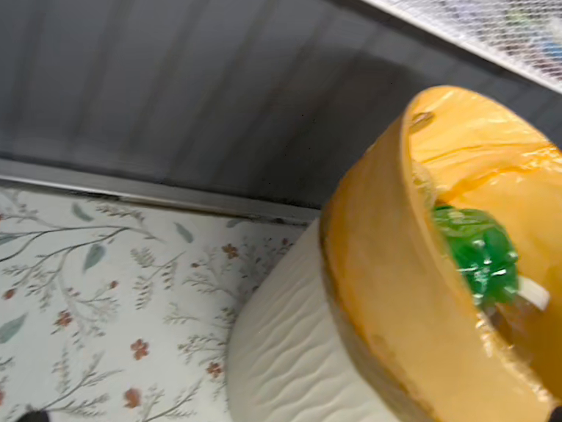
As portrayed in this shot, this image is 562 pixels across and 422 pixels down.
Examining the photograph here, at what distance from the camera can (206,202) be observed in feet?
1.983

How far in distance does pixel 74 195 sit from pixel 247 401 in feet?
0.835

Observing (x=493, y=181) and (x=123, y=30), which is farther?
(x=493, y=181)

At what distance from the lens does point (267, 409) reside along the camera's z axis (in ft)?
1.420

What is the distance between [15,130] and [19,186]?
0.053 metres

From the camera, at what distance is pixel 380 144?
1.102 feet

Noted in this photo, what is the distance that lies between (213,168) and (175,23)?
214 mm

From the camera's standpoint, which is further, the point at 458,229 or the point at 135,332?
the point at 135,332

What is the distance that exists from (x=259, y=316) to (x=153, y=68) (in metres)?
0.233

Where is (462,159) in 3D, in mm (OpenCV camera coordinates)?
(171, -46, 456)

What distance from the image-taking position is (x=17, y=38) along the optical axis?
1.324 feet

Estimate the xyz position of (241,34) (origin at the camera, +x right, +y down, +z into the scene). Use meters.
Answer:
(-0.035, -0.151, 0.436)

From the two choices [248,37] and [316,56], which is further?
[316,56]

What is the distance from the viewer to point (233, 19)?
0.420 m

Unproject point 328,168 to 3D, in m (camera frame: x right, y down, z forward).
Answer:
(0.064, -0.055, 0.644)

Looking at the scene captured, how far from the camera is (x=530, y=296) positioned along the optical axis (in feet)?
1.475

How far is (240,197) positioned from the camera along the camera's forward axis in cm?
66.3

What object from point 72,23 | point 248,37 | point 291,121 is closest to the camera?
point 72,23

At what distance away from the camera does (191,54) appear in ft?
1.464

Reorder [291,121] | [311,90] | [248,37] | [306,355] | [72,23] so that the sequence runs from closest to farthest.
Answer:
[306,355], [72,23], [248,37], [311,90], [291,121]

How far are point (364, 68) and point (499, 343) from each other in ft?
1.048

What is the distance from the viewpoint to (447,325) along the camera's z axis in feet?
0.862

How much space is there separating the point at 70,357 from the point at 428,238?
1.071ft
